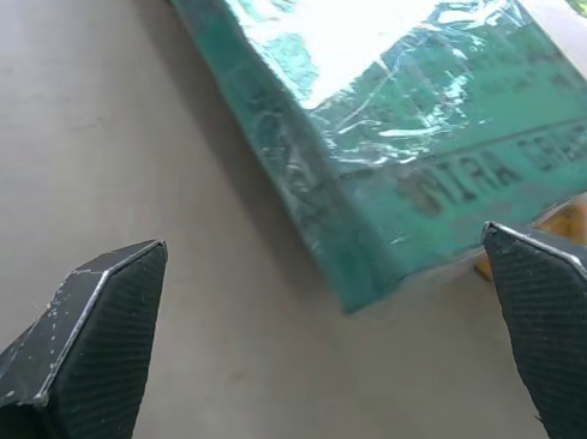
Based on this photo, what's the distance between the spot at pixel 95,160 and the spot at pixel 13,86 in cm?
3.3
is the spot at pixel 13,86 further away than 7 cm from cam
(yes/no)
Yes.
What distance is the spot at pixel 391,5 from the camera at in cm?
18.4
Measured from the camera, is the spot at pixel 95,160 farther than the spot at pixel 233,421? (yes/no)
Yes.
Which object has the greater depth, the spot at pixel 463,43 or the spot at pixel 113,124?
spot at pixel 463,43
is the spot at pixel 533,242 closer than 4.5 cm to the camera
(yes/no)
No.
